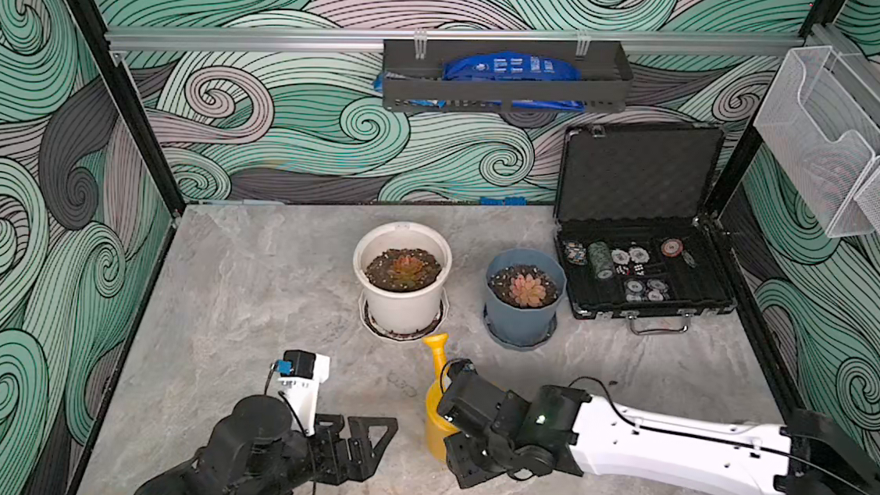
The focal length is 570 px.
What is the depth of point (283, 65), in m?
1.04
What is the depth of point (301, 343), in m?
1.02
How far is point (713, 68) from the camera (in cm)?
103.2
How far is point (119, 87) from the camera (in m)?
1.02
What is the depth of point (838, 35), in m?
0.90
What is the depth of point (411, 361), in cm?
99.4
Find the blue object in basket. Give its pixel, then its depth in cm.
(498, 66), 94.0 cm
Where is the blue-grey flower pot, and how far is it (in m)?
(517, 327), 0.982 m
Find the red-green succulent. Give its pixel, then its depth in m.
(404, 270), 0.980 m
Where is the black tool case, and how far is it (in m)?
(630, 233), 1.138 m
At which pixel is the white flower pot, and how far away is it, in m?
(403, 269), 0.980 m
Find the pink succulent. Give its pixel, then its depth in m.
(521, 285), 0.964 m
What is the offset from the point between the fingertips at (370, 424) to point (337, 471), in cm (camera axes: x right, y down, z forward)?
-2.5, 1.8, -10.4
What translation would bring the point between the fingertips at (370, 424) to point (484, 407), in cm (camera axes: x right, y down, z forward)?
13.2, -5.1, -10.7
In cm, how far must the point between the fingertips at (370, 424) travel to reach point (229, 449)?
23.6
